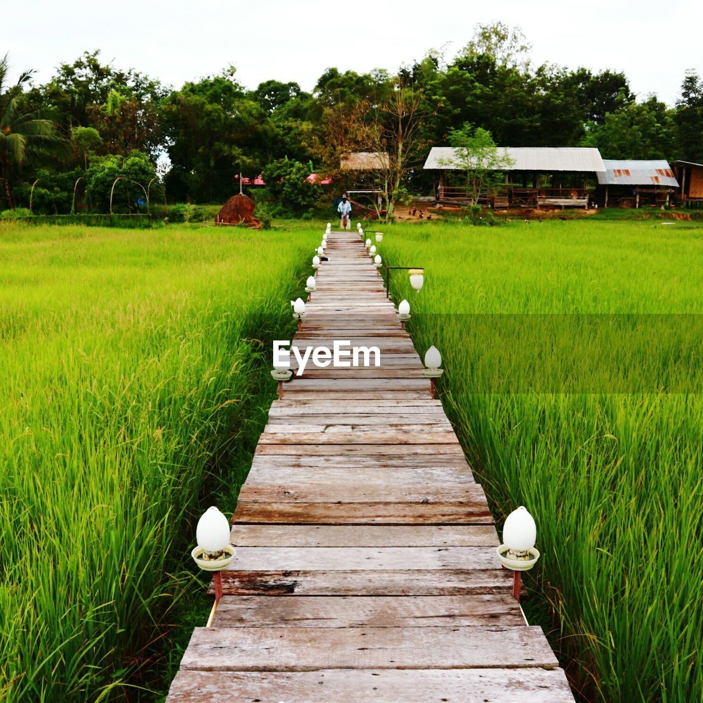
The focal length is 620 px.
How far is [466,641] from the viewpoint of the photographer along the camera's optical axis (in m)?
1.67

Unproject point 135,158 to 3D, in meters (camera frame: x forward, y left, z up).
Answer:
(21.76, 7.61, 6.79)

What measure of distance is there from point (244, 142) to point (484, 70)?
12.9 meters

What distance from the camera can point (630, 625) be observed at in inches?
62.3

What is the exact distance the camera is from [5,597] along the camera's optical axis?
150cm

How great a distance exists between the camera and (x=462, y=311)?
17.3ft

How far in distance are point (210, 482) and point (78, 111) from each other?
3129 centimetres

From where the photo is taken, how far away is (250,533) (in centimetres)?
224

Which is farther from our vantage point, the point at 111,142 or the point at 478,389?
the point at 111,142

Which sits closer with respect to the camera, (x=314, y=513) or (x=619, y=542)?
(x=619, y=542)

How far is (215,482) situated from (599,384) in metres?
2.10

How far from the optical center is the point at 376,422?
11.2ft

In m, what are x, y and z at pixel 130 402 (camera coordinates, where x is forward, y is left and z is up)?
(2.89, 1.03, -0.24)

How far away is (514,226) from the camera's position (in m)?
17.5

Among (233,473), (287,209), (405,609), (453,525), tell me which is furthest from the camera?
(287,209)

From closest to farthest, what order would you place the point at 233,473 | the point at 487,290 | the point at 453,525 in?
the point at 453,525 < the point at 233,473 < the point at 487,290

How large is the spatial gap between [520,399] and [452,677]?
179 centimetres

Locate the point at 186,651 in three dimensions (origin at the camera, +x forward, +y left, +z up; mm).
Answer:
(1620, 434, -789)

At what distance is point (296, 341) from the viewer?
5296 mm

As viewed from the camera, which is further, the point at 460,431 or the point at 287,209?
the point at 287,209

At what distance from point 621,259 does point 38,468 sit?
8722 mm

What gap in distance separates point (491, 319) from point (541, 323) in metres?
0.40

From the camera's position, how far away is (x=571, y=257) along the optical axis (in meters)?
9.28
